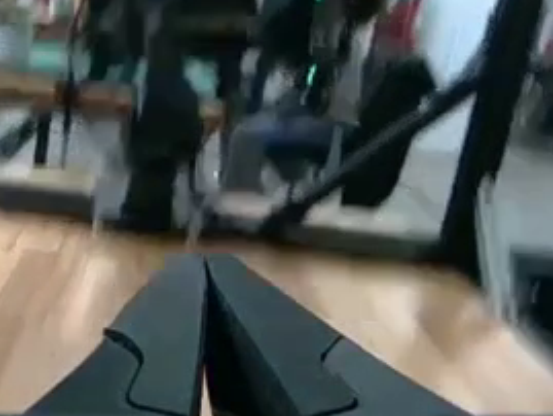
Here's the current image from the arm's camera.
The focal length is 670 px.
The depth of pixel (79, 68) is 191 centimeters.
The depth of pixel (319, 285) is 74 centimeters.
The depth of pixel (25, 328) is 52 centimeters.
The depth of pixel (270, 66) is 46 centimeters.
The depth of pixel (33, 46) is 209 centimeters.
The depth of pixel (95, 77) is 189 centimeters.
